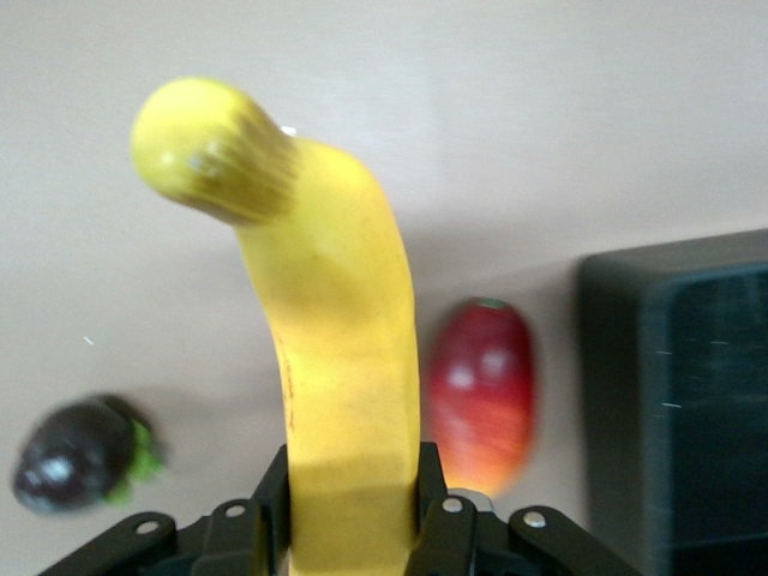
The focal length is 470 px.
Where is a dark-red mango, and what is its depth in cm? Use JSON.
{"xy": [483, 394], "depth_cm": 23.8}
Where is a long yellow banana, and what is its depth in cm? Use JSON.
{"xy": [337, 312], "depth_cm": 10.2}
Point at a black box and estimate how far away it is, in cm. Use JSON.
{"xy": [689, 396], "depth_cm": 30.2}
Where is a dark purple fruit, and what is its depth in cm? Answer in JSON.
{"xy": [76, 451], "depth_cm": 24.9}
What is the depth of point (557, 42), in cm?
25.0
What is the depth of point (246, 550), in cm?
9.4
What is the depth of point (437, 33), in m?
0.248
